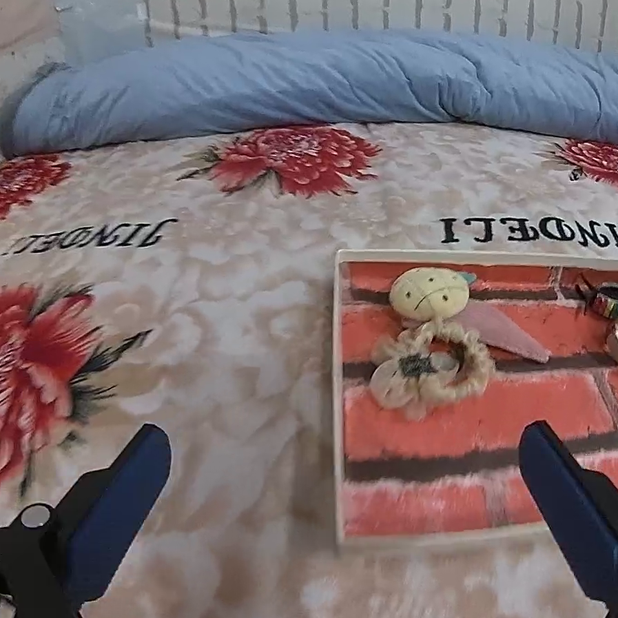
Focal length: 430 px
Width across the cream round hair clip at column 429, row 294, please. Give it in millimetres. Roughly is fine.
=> 59mm
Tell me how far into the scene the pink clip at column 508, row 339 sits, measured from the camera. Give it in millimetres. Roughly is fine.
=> 299mm
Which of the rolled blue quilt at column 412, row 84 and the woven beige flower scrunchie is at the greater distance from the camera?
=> the rolled blue quilt
